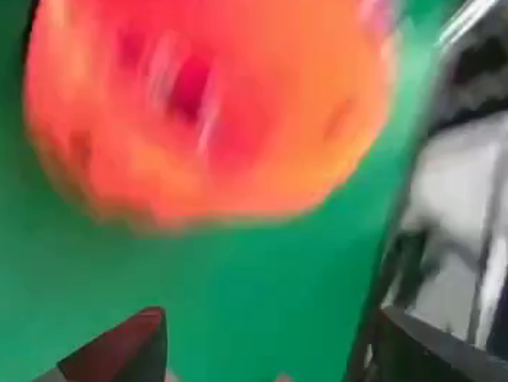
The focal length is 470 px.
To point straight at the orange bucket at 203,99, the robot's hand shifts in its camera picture up.
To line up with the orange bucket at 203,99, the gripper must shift left.
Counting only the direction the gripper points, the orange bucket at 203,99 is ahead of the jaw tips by twenty-three centimetres.
